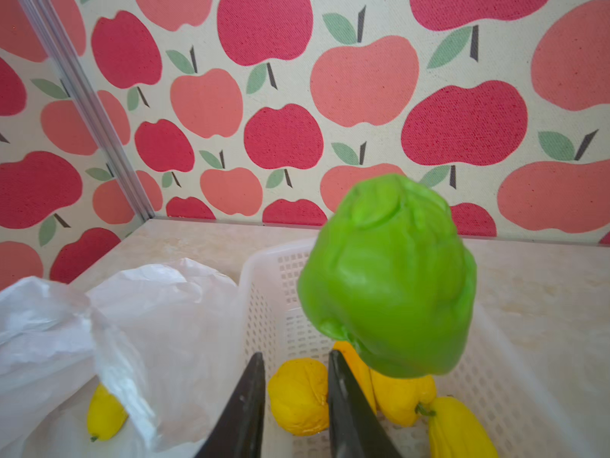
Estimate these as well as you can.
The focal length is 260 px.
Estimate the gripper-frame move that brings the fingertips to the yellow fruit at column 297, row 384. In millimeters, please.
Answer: It's 6 mm to the right, 176 mm down and 103 mm forward.
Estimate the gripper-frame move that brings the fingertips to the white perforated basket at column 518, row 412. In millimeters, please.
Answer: It's 191 mm to the right, 148 mm down and 60 mm forward.
